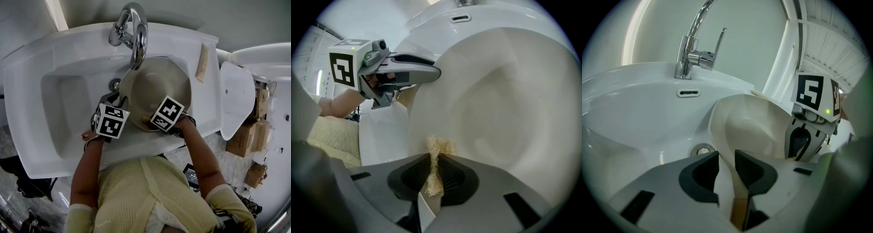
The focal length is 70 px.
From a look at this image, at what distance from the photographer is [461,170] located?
5.5cm

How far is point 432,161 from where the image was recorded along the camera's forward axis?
0.328 ft

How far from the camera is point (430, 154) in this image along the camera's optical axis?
0.103 m

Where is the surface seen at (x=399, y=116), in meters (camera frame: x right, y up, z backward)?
(-0.096, 0.006, -0.172)

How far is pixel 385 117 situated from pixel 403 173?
0.183m

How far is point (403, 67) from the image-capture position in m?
0.072

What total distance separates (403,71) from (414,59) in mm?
60

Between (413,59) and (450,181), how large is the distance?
20.3 centimetres

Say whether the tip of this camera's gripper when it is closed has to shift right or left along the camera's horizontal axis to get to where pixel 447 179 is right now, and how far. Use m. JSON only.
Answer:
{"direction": "right", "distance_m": 0.023}

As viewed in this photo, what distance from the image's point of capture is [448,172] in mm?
72

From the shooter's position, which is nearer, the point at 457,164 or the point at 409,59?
the point at 457,164

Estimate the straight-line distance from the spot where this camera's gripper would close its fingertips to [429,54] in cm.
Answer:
34.4

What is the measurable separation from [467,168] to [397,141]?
0.166 metres

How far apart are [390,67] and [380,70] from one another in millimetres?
15

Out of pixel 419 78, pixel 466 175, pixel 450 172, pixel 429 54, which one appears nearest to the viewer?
pixel 466 175

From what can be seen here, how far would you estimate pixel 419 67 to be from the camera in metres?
0.081

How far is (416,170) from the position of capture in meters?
0.064

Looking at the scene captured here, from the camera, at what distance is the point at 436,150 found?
0.353 ft

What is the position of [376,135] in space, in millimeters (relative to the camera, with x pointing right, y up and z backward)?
(-168, -49, -155)

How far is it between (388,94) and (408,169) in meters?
0.134

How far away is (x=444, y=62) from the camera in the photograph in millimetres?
116

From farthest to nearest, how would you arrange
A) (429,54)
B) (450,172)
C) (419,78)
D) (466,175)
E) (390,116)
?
1. (429,54)
2. (390,116)
3. (419,78)
4. (450,172)
5. (466,175)

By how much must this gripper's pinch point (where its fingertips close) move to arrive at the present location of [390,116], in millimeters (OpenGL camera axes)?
(-122, 59, -69)

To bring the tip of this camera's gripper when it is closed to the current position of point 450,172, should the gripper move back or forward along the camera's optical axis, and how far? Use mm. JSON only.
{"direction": "back", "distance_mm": 37}

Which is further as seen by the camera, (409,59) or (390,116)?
(390,116)

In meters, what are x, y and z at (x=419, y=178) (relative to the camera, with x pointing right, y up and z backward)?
(-0.021, -0.074, -0.068)

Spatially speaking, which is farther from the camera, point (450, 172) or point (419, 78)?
point (419, 78)
